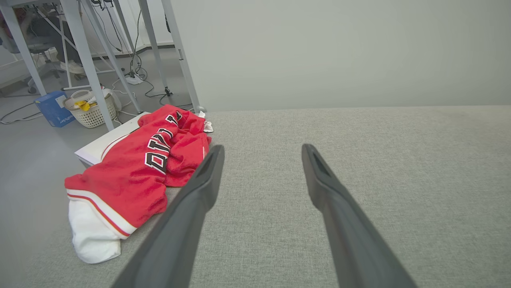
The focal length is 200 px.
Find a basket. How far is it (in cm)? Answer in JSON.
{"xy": [90, 112], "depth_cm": 103.0}
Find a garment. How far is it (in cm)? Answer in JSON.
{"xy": [135, 171], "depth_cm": 24.7}
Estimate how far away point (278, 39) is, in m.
0.54
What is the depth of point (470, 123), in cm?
33.7
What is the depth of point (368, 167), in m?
0.27
